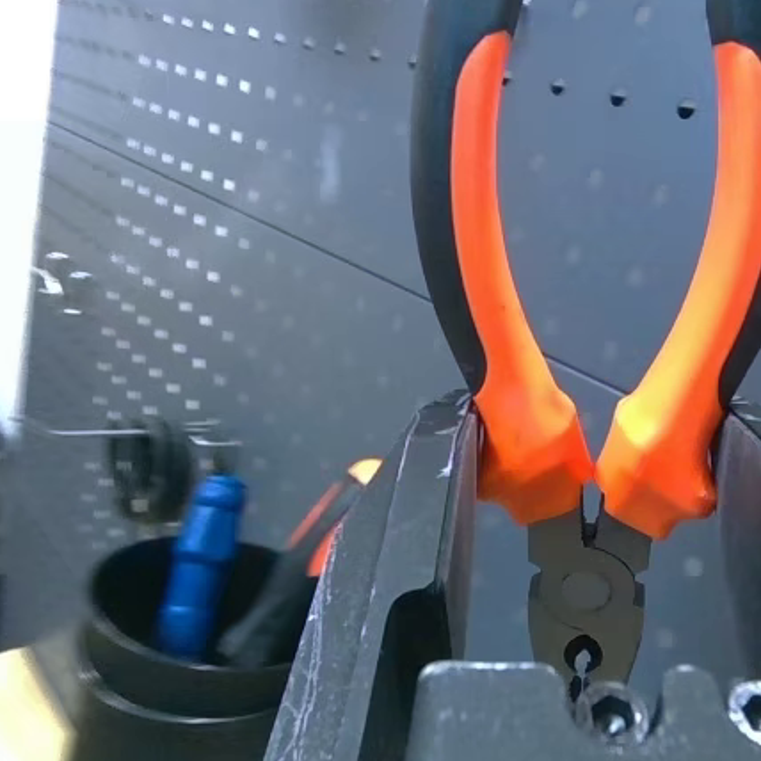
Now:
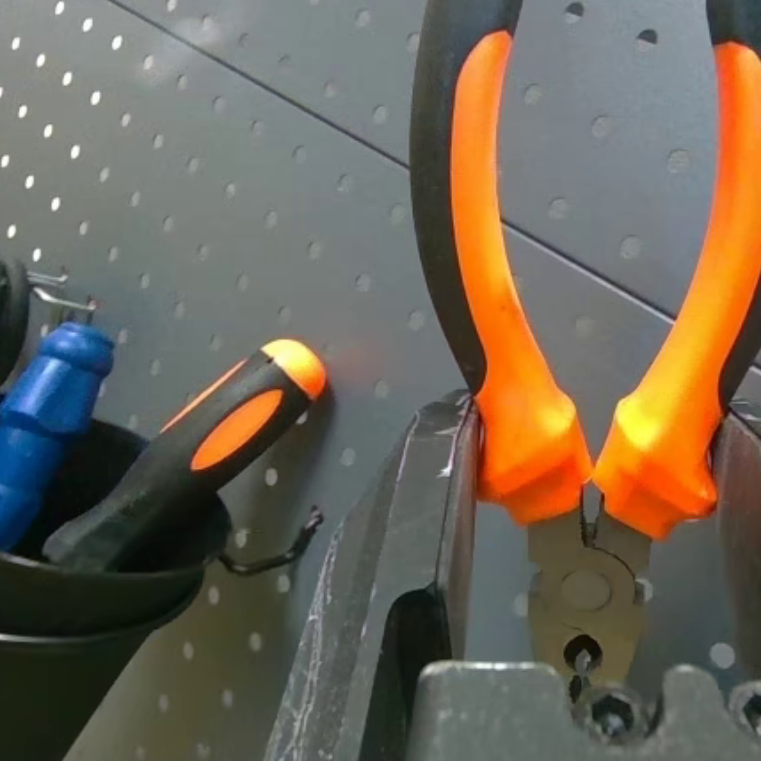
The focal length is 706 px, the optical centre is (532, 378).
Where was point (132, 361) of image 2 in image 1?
[268, 481]
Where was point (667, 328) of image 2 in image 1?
hidden
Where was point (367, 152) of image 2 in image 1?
[408, 295]
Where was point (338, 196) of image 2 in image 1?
[394, 333]
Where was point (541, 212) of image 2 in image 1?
[542, 330]
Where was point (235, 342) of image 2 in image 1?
[338, 458]
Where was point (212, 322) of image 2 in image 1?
[320, 444]
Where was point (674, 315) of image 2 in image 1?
hidden
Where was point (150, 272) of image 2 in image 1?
[270, 409]
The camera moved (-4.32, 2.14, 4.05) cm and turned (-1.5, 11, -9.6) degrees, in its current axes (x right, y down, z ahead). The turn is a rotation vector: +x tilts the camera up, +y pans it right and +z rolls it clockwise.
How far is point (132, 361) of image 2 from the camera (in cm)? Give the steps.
In image 1: (268, 481)
Lens distortion: small
With the camera's turn undone = (268, 481) rotated by (1.5, -11, 9.6) degrees = (87, 410)
Disparity in y = 410 − 361 = 49 px
Pixels from centre = 410 − 378 = 32 px
Depth = (focal length × move down − pixels from centre × move ahead) ÷ disparity = (706 × 2.14 − 32 × 4.05) ÷ 49 = (1510.84 − 129.6) ÷ 49 = 1381.24 ÷ 49 = 28.2 cm
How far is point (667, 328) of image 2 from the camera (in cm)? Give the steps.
In image 1: hidden, so can't triangulate
Estimated depth ≈ 18.5 cm
